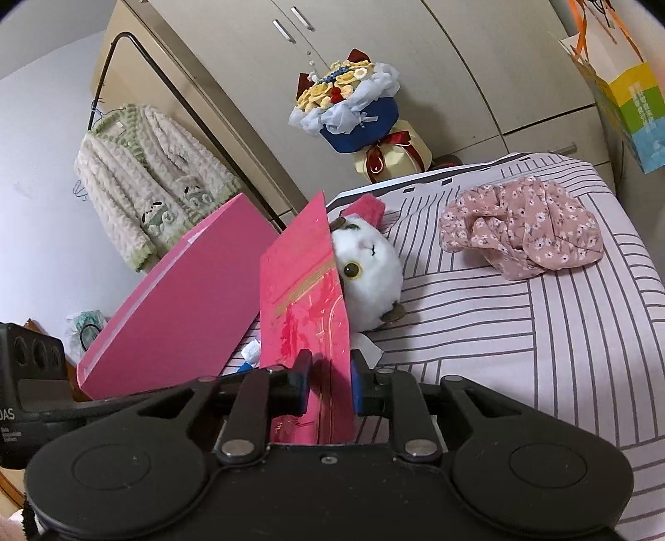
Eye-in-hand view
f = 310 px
Question: Tell me how far it is between pixel (444, 274) and pixel (380, 407). (Unit: m) A rough figure will do. Answer in JSON.
Answer: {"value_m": 0.15}

Question: Which of these is closer to the viewer: pixel (78, 316) or the crumpled cloth? Answer in JSON.
Answer: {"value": "crumpled cloth"}

Question: Find the plush toy and give the pixel. Answer in JSON.
Answer: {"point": [369, 271]}

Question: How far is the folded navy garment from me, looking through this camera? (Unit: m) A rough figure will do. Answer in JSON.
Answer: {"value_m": null}

Question: How far is it from pixel (497, 200) over to the striped bed at pixel (540, 333)? (Unit: m) A rough figure will do. Answer in JSON.
Answer: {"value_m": 0.09}

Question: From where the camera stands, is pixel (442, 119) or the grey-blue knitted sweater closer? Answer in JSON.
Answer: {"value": null}

